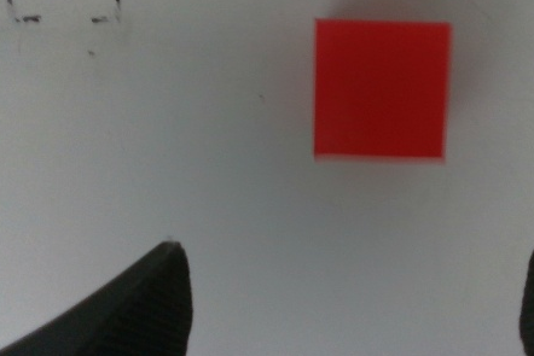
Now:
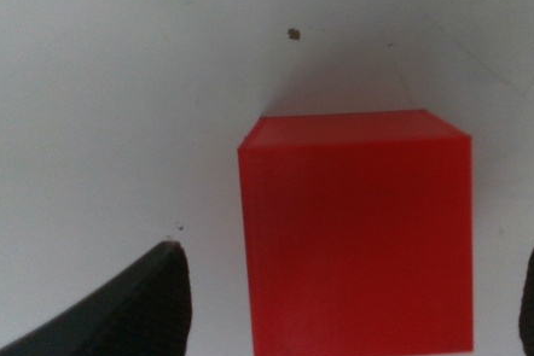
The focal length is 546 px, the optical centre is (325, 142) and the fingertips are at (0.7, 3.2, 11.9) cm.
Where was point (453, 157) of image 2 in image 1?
[442, 41]
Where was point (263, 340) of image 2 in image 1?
[322, 138]
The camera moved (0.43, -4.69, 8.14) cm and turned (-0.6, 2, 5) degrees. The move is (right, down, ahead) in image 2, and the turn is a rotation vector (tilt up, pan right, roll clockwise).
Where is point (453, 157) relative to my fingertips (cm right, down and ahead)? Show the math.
In image 1: (442, 41)
Lens distortion: small
Corrected for the turn = (442, 41) rotated by (0.6, -2, -5) degrees = (413, 27)
Disparity in y = 27 - 157 = -130 px
Pixels from centre = 27 - 142 = -115 px
Depth = (focal length * move down - pixels from centre * move ahead) / disparity = (546 * (-4.69) - (-115) * 8.14) / (-130) = (-2560.74 - (-936.1)) / (-130) = -1624.64 / (-130) = 12.5 cm
Right of the camera = (x - centre x) * depth / focal length = (453 - 325) * 12.5 / 546 = 2.9 cm
Down from the camera = (y - centre y) * depth / focal length = (157 - 142) * 12.5 / 546 = 0.3 cm
From the fingertips = (right, down, depth) - fingertips = (2.9, 0.3, 12.5) - (0.7, 3.2, 11.9) = (2.2, -2.9, 0.6) cm
Is that point where the fingertips would close? no
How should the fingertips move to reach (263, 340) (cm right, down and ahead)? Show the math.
In image 1: (322, 138)
Lens distortion: small
Corrected for the turn = (322, 138) rotated by (0.6, -2, -5) degrees = (302, 133)
Disparity in y = 133 - 340 = -207 px
Pixels from centre = 133 - 142 = -9 px
Depth = (focal length * move down - pixels from centre * move ahead) / disparity = (546 * (-4.69) - (-9) * 8.14) / (-207) = (-2560.74 - (-73.26)) / (-207) = -2487.48 / (-207) = 12.0 cm
Right of the camera = (x - centre x) * depth / focal length = (263 - 325) * 12.0 / 546 = -1.4 cm
Down from the camera = (y - centre y) * depth / focal length = (340 - 142) * 12.0 / 546 = 4.4 cm
From the fingertips = (right, down, depth) - fingertips = (-1.4, 4.4, 12.0) - (0.7, 3.2, 11.9) = (-2.1, 1.2, 0.1) cm
Is that point where the fingertips would close? maybe
